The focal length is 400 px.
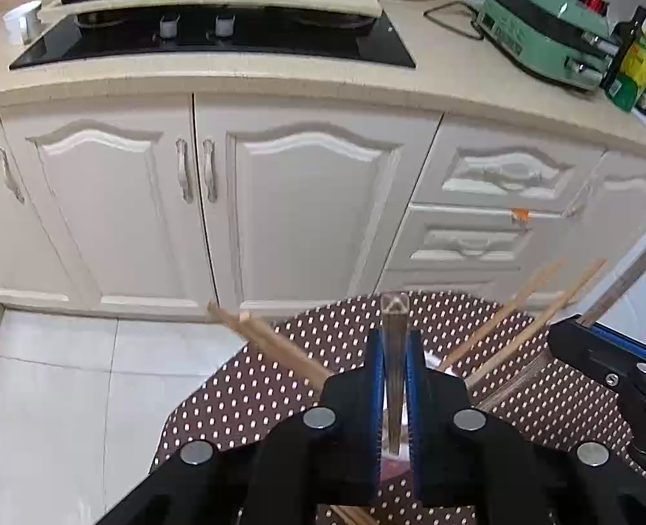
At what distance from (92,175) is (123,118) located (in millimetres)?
150

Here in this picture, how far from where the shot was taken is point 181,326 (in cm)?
108.7

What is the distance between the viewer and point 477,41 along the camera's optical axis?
749 mm

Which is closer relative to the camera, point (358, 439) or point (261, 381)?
point (358, 439)

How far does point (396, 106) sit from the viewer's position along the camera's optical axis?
0.569 metres

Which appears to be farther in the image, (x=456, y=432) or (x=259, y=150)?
(x=259, y=150)

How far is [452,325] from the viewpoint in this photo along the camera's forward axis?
40.0 centimetres

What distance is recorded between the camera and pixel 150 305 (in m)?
0.983

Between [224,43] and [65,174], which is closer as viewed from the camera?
[224,43]

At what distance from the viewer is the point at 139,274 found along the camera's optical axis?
0.871 metres

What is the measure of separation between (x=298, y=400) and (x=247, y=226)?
0.492m

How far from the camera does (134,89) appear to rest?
1.645ft

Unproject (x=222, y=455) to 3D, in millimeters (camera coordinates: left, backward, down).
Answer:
(21, -71, 38)

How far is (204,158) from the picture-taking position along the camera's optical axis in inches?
24.59

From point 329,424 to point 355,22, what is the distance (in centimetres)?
76.1

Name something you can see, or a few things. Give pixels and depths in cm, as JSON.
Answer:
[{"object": "dotted brown tablecloth", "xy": [521, 406], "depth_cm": 34.5}, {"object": "round table stand white cabinets", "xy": [296, 207], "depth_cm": 74.0}, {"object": "hob", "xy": [212, 40], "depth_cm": 54.9}, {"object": "green appliance", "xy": [547, 33], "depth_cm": 59.6}, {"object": "metal chopstick", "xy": [394, 320], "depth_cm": 12.0}]

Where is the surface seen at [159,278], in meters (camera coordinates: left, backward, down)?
(0.391, -0.888, 0.040)

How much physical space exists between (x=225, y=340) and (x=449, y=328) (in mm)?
813
